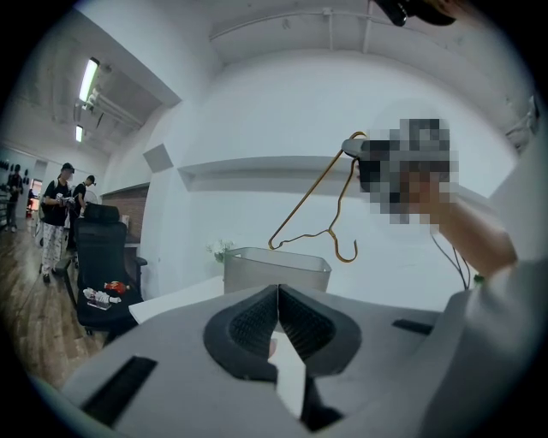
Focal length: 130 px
The depth of the container at (276, 267) is 0.352m.
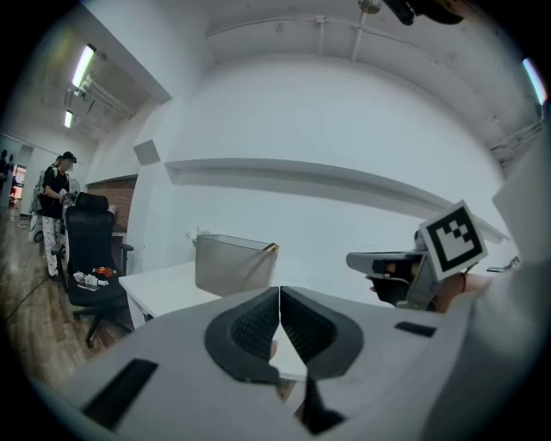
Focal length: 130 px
The depth of the surface at (255, 284) is 0.469m.
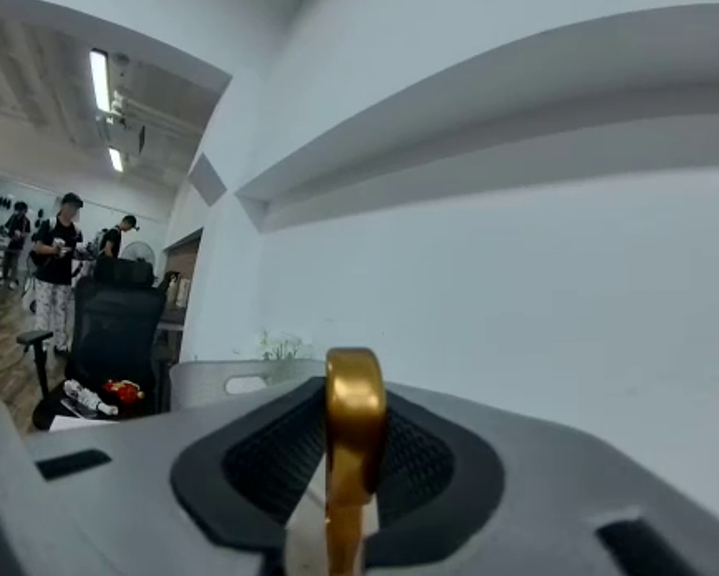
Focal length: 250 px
The depth of the surface at (392, 156) is 0.576m.
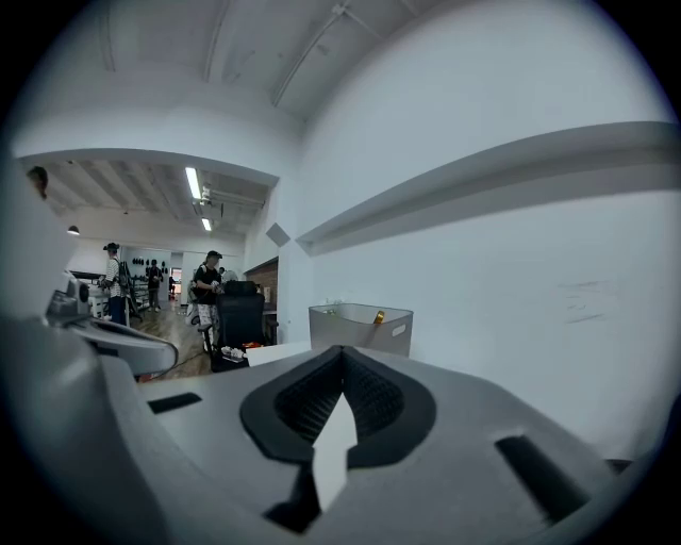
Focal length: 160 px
The depth of the surface at (262, 217) is 3.286m.
